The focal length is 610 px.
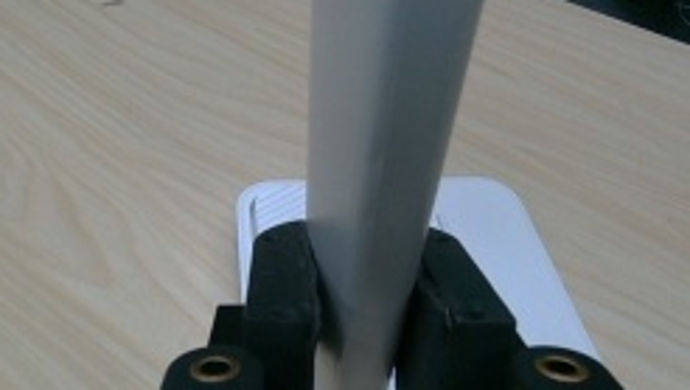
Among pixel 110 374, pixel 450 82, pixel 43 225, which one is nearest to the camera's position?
pixel 450 82

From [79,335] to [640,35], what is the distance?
0.377 metres

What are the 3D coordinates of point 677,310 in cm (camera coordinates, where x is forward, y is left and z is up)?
(24.8, -13.0, -4.6)

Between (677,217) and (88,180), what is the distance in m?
0.269

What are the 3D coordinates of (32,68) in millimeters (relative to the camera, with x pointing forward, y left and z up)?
(334, 176, 71)

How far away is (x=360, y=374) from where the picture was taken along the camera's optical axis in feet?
0.298

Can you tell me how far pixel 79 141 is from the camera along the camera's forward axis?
29.3cm

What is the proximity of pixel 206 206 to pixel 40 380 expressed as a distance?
10.0 centimetres

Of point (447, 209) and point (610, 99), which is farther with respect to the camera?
point (610, 99)

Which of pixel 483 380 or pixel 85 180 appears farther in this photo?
pixel 85 180

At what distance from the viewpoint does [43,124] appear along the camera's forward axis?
30.0 centimetres

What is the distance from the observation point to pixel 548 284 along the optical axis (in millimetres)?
233

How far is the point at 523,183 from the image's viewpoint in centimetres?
29.5

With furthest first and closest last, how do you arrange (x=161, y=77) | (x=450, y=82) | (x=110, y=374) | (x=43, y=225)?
(x=161, y=77) → (x=43, y=225) → (x=110, y=374) → (x=450, y=82)

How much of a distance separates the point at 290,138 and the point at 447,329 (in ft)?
0.780

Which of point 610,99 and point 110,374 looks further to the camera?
point 610,99

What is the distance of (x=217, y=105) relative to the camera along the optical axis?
0.322 m

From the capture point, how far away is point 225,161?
0.291m

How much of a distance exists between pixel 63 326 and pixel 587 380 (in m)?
0.200

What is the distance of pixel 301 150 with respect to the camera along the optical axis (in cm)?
30.0

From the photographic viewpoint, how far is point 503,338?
76mm

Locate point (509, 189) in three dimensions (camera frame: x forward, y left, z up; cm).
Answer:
(27.3, -7.1, 0.2)

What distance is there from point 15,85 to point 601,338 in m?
0.311
